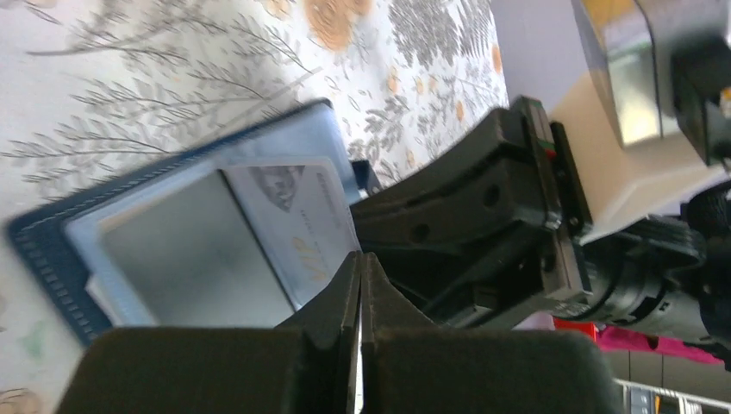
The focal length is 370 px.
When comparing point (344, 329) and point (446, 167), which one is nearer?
point (344, 329)

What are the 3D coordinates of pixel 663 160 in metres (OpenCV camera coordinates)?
(0.081, -0.014, 0.100)

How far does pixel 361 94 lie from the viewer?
0.258 meters

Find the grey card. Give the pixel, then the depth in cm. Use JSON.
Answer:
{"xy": [297, 220], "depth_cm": 16.0}

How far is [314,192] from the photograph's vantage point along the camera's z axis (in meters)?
0.147

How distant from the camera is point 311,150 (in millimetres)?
210

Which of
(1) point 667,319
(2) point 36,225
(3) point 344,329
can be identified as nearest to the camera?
(3) point 344,329

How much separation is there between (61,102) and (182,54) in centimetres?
5.0

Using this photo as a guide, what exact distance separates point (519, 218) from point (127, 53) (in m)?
0.152

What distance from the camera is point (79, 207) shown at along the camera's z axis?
0.124 m

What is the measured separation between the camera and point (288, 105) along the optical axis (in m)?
0.203

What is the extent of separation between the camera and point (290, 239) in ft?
0.557

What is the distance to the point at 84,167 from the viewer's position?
4.96 inches

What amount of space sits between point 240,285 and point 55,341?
0.068 meters

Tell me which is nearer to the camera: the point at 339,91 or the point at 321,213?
the point at 321,213

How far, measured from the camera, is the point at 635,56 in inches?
3.17

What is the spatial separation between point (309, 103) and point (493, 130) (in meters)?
0.120

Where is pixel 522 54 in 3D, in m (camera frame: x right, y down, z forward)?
(0.240, -0.241, 0.569)
